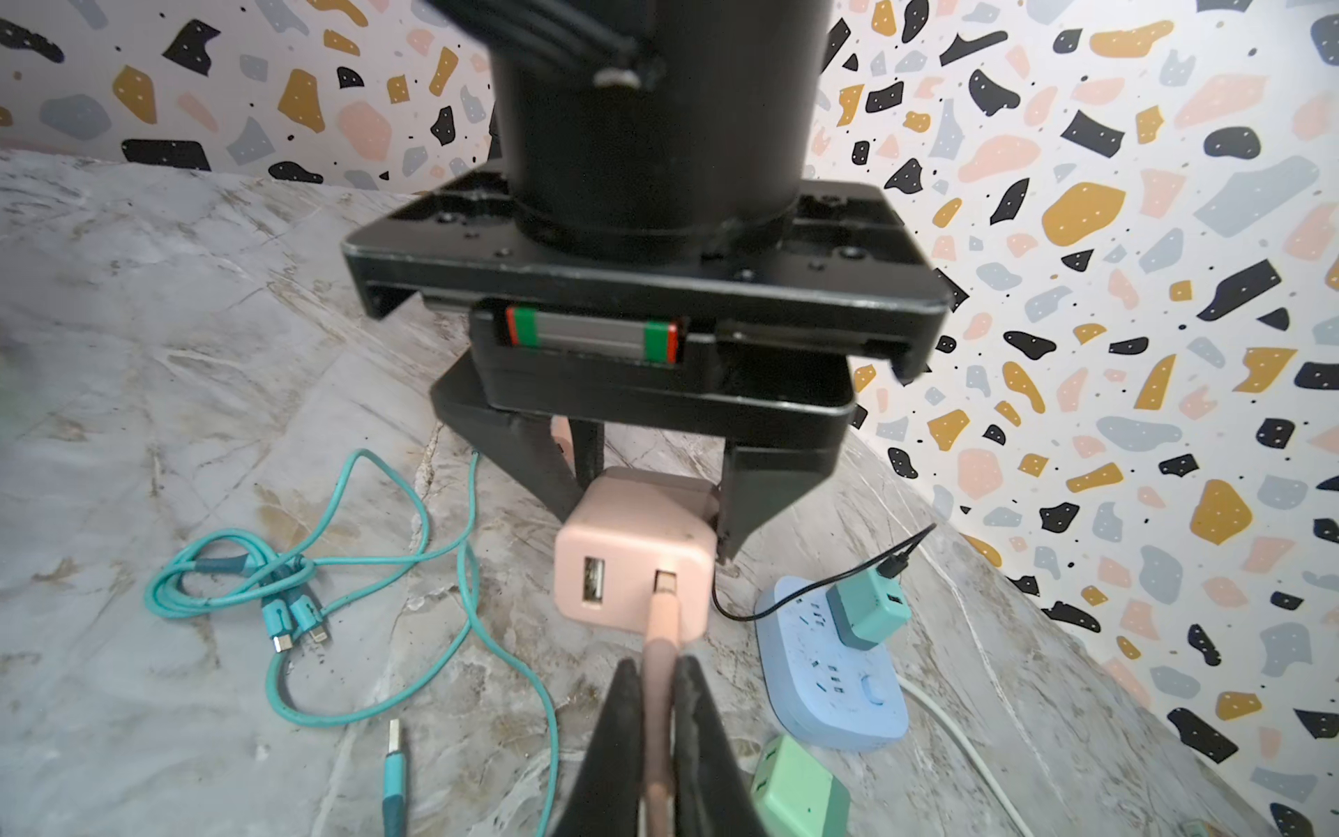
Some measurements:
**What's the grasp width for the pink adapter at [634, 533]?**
0.040 m

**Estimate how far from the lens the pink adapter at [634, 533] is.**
0.117 m

